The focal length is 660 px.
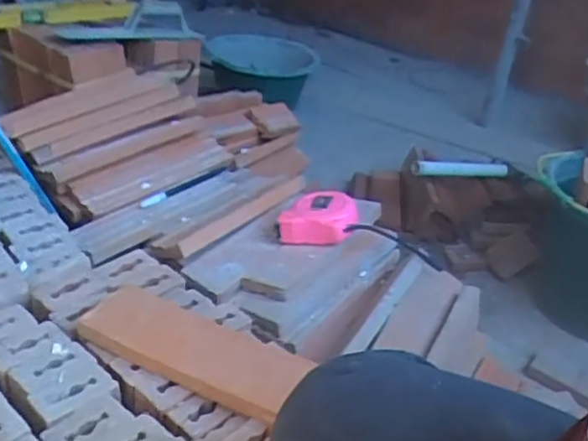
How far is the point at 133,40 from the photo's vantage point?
1.226m

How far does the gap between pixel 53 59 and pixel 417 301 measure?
2.767 feet

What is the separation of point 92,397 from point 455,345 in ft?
1.313

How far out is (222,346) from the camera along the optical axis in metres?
0.576

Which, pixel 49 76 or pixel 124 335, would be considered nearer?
pixel 124 335

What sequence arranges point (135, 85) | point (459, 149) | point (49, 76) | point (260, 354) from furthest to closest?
point (459, 149), point (49, 76), point (135, 85), point (260, 354)

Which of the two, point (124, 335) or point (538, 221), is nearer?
point (124, 335)

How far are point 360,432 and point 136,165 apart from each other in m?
0.631

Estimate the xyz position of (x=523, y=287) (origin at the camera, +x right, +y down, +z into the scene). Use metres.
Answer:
(0.393, 0.114, 1.110)

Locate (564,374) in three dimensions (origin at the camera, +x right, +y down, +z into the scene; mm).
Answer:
(385, 219, 919)

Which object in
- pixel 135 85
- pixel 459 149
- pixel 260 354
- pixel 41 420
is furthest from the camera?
pixel 459 149

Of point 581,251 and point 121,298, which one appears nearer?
point 121,298

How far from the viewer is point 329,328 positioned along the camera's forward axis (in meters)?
0.740

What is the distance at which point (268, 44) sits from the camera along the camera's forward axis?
151.0 cm

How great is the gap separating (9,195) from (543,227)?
86.3 centimetres

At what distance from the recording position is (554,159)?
41.60 inches

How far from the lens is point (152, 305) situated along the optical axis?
619mm

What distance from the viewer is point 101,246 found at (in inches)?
30.83

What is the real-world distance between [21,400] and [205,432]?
14.8 cm

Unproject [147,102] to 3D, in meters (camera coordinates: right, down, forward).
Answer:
(-0.201, -0.161, 0.906)

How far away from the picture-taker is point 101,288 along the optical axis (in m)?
0.668

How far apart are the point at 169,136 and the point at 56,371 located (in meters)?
0.441

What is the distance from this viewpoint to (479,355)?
78.5cm
